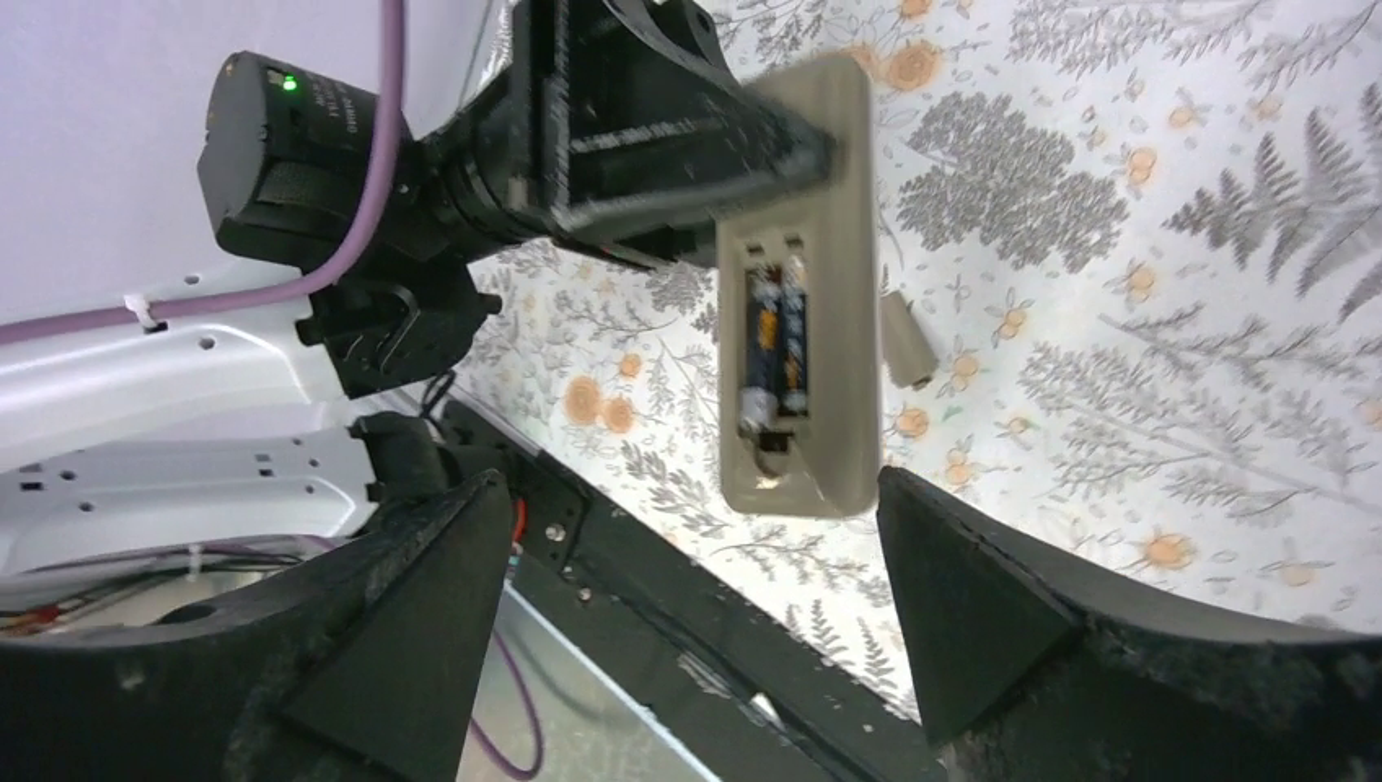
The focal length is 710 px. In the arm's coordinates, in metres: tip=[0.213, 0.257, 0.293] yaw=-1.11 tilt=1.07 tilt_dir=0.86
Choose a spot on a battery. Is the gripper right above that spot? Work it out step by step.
Battery: pixel (760, 399)
Going straight down, the gripper lands at: (797, 477)
Error right in the image ≈ -0.009 m
Error up in the image ≈ 0.021 m
Image right, in the arm's axes = (cos(yaw), sin(yaw)) = (cos(-1.11), sin(-1.11)) = (0.445, -0.896)
Image up, in the arm's axes = (-sin(yaw), cos(yaw)) = (0.896, 0.445)
Move = error right × image right + error up × image up = -0.009 × (0.445, -0.896) + 0.021 × (0.896, 0.445) = (0.015, 0.017) m
Target = tip + move = (0.213, 0.257) + (0.015, 0.017) = (0.228, 0.274) m
Length of the move = √(0.015² + 0.017²) = 0.023 m
Lined up (within 0.02 m)? 0.023 ≥ 0.02, so no
